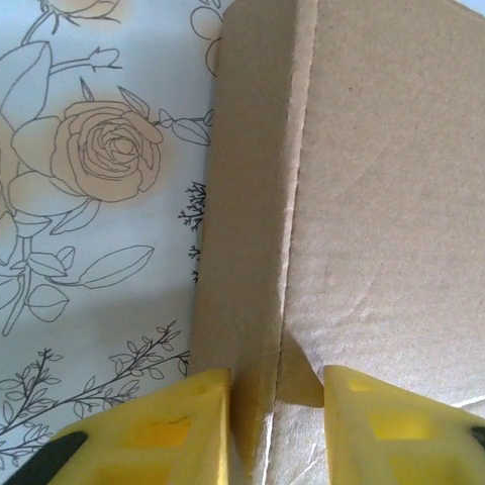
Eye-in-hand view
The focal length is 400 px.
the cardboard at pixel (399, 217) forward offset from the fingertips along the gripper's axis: 1.5 inches
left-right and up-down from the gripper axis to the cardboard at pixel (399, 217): 1.4 inches right; 1.1 inches up
